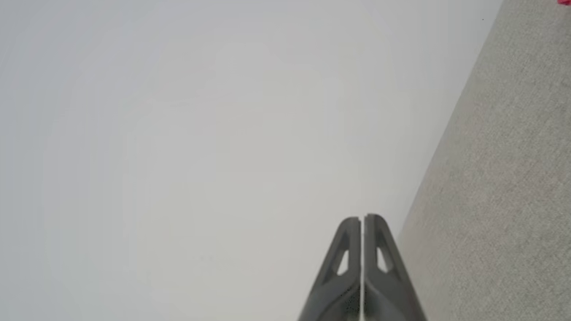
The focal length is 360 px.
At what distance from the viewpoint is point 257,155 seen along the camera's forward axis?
0.660 metres

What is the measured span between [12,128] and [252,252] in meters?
0.459

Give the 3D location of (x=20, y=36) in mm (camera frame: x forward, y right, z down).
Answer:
(593, -379, -180)

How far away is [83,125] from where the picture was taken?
0.656 m

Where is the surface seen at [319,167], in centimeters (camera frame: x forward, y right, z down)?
(65.8, 6.2, 1.4)

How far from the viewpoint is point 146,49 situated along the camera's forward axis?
58.3cm

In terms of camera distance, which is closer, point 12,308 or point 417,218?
point 417,218

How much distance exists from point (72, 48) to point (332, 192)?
18.37 inches

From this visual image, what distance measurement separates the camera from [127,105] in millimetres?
631

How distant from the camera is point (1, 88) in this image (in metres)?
0.636

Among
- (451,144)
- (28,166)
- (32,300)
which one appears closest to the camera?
(451,144)

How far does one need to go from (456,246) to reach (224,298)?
0.659m

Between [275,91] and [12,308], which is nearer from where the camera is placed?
[275,91]

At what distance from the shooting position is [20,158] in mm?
700

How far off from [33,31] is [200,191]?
34.2cm

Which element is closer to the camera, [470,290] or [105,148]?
[470,290]

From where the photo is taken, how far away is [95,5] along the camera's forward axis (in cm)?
56.0

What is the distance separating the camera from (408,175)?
637mm

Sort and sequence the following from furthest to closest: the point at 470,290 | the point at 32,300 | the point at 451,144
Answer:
the point at 32,300
the point at 451,144
the point at 470,290

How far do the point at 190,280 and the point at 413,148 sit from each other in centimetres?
54.5

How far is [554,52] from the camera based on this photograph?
21.7 centimetres

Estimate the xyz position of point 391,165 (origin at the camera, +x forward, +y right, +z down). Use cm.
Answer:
(63.3, 19.3, 1.1)

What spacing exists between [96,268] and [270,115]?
0.507 meters
